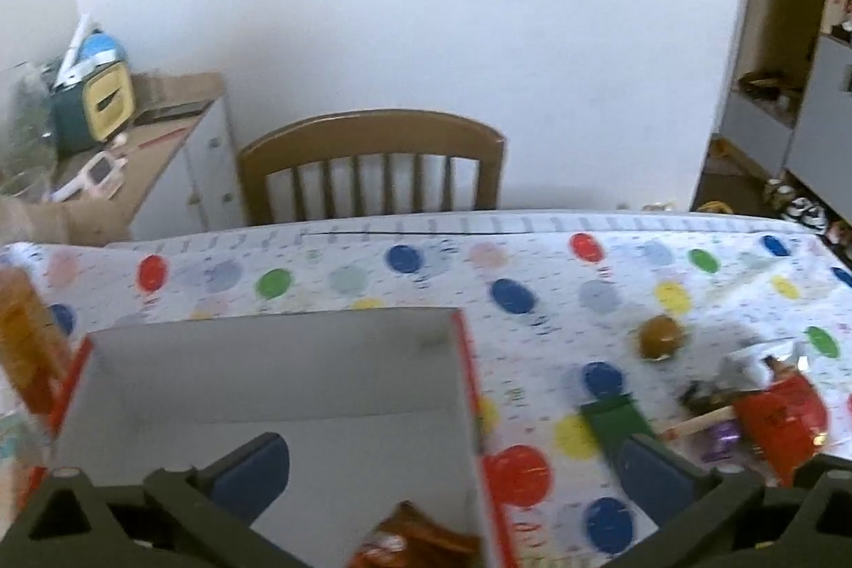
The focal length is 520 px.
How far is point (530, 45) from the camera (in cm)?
105.9
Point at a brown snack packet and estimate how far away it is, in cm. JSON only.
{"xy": [413, 546], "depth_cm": 26.6}
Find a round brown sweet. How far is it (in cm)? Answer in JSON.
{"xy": [661, 336], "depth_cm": 44.5}
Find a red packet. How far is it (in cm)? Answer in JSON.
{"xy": [778, 418], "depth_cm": 33.6}
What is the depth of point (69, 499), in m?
0.070
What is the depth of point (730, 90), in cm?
256.2
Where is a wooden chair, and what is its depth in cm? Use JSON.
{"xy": [373, 135], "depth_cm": 81.3}
